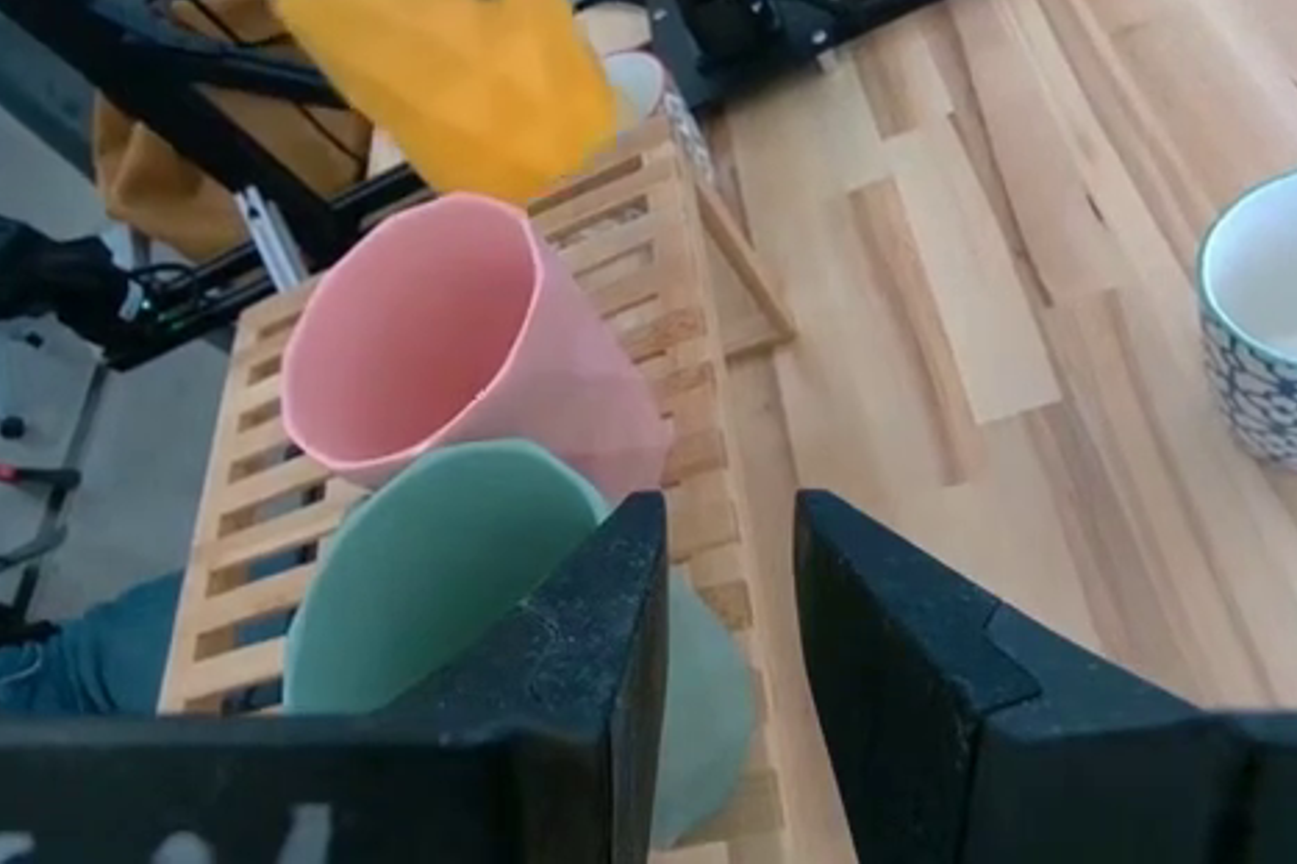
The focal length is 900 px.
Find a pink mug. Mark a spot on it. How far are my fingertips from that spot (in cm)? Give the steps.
Where the fingertips would meet: at (740, 519), depth: about 10.9 cm
Pink mug: at (454, 348), depth: about 28.9 cm
Ahead = object depth - fingertip depth = 28.9 - 10.9 = 18.0 cm
Right of the fingertips: about -7.4 cm
Down from the fingertips: about -2.4 cm
Straight-line distance = sqrt(ahead^2 + right^2 + down^2) = sqrt(18.0^2 + (-7.4)^2 + (-2.4)^2) = 19.6 cm
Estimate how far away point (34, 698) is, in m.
0.703
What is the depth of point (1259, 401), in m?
0.324
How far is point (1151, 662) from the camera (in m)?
0.358
